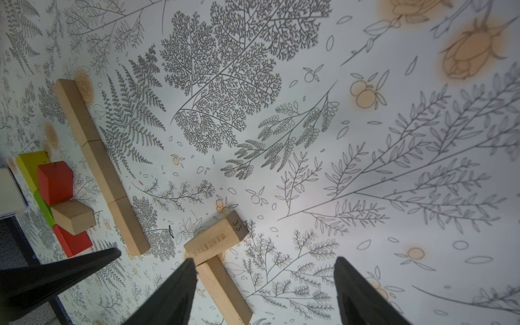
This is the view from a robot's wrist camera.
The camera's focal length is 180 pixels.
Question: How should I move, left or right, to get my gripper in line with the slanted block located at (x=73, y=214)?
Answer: Left.

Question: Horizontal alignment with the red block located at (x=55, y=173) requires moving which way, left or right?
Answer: Left.

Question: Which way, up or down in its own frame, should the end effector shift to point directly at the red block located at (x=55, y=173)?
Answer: Down.

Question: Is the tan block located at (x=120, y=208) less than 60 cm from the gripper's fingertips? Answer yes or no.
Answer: Yes.

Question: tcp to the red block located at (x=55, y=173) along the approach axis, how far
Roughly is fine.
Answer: 18 cm.

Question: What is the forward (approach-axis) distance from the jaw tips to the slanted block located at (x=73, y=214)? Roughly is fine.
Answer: 16 cm.

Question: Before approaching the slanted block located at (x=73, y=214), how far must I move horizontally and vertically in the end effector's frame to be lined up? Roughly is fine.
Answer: 30 cm left, 11 cm down.

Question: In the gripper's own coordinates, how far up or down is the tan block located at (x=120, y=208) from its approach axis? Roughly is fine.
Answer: 7 cm down.

